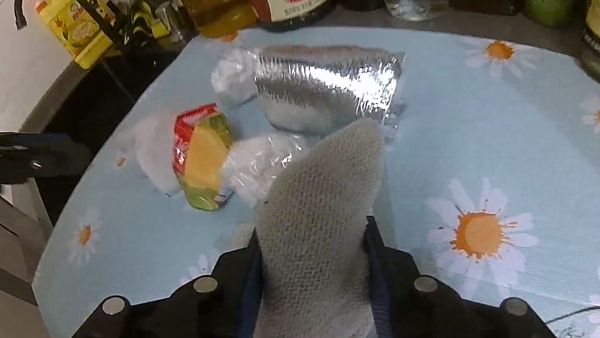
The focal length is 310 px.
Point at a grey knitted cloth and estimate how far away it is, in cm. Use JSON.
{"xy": [312, 221], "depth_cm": 9.5}
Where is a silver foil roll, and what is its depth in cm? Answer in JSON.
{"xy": [312, 90], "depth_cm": 17.1}
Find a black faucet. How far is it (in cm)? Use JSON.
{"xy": [93, 13], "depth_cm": 49.8}
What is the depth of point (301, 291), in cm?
9.4
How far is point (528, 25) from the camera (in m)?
0.213
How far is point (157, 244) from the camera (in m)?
0.207
